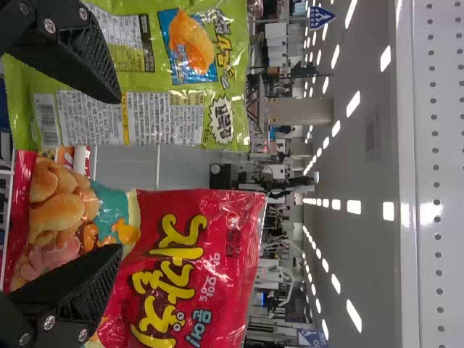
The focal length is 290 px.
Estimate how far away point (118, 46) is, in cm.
24.8
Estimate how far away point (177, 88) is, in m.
0.27
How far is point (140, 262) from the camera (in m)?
0.24
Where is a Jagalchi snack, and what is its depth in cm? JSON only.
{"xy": [183, 290], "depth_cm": 24.0}
